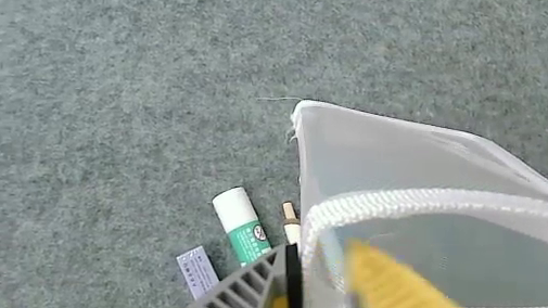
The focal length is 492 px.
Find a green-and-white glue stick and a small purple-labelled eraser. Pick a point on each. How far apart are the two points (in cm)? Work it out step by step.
Green-and-white glue stick: at (241, 239), depth ≈ 27.4 cm
Small purple-labelled eraser: at (198, 270), depth ≈ 26.7 cm
Offset in the image plane ≈ 2.7 cm
Depth offset = 27.4 - 26.7 = 0.7 cm
Distance = sqrt(offset in the image plane^2 + depth offset^2) = sqrt(2.7^2 + 0.7^2) = 2.8 cm
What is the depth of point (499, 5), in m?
0.368
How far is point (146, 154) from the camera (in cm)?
29.0
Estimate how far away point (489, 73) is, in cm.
35.1
